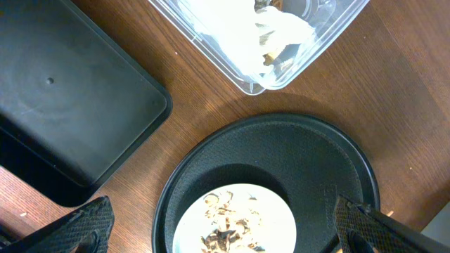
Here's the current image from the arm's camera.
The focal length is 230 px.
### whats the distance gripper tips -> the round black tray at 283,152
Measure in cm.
approx. 27 centimetres

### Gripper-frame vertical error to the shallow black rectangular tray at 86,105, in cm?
down 3 centimetres

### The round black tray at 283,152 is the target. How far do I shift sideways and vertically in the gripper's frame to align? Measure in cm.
right 9 centimetres; down 12 centimetres

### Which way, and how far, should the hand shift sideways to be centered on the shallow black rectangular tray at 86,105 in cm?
left 18 centimetres

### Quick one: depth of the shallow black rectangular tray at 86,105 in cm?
approx. 29 centimetres

